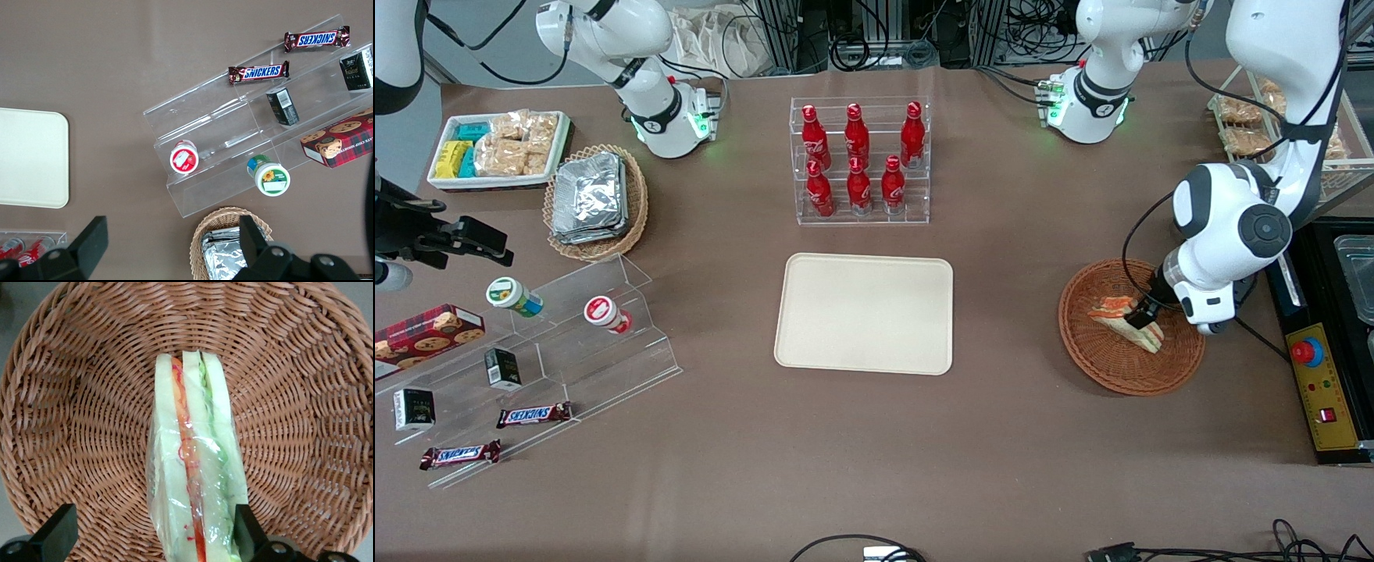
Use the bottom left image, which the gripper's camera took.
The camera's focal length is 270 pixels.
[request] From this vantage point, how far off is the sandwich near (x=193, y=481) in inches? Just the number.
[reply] 5.9
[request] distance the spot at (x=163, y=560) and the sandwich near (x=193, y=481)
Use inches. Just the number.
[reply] 5.6
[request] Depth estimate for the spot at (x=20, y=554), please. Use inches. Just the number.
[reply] 4.0
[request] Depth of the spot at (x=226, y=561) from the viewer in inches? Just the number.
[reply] 5.6
